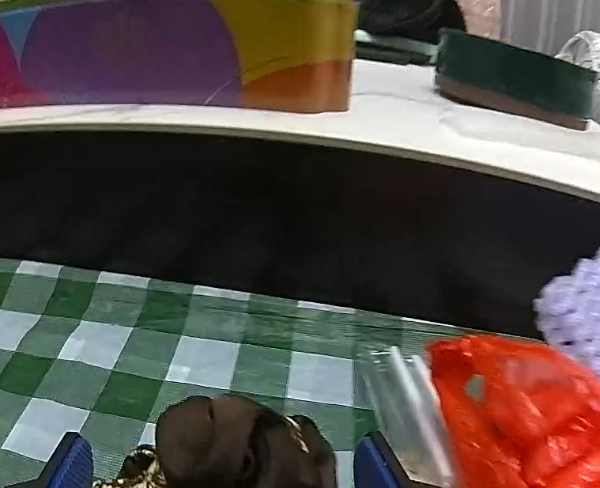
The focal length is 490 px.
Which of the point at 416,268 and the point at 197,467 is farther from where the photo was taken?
the point at 416,268

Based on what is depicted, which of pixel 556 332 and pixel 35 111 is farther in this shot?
pixel 35 111

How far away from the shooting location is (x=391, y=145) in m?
0.224

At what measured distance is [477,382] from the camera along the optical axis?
5.84 inches

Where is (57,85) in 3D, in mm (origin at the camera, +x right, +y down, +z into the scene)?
(-142, -102, 259)

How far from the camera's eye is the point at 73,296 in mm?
255

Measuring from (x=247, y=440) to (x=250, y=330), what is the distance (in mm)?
137

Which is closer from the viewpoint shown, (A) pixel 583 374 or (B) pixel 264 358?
(A) pixel 583 374

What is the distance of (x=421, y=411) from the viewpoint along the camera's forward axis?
18.5 centimetres

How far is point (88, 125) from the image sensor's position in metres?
0.233

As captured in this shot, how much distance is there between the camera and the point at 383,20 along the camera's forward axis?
603 millimetres

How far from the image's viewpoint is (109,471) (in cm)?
16.3

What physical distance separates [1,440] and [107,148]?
0.154m

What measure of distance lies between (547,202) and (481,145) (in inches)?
1.88

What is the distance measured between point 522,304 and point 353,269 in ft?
0.324

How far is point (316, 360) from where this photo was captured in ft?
0.774

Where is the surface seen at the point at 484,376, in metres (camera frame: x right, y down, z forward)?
(0.061, 0.041, 0.147)

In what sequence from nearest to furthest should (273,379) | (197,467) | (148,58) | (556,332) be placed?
1. (197,467)
2. (556,332)
3. (273,379)
4. (148,58)

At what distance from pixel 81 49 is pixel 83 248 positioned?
120 mm

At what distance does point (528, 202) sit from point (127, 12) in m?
0.230

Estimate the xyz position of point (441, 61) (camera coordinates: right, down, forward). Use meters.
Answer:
(0.119, -0.151, 0.370)

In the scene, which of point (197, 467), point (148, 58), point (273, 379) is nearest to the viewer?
point (197, 467)

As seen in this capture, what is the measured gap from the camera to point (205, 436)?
11.3cm
